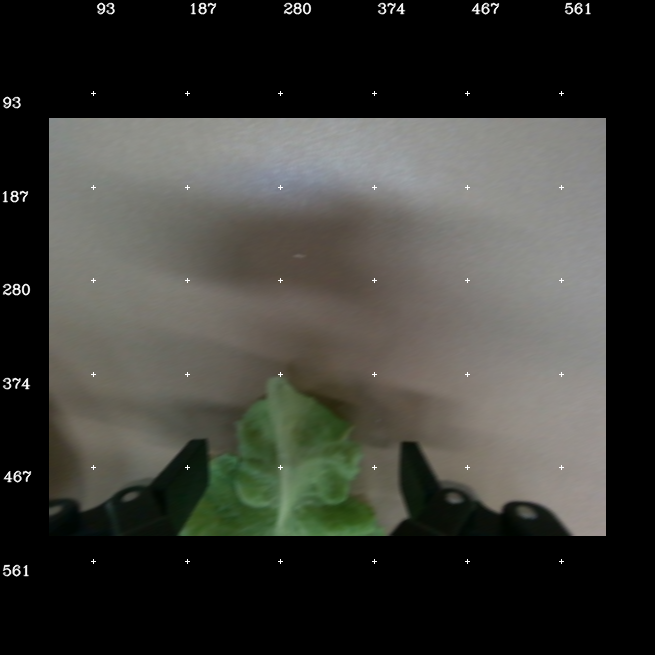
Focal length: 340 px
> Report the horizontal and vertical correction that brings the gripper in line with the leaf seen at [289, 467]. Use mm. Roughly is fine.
left by 8 / down by 4
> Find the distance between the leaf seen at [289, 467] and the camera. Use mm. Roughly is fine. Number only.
156
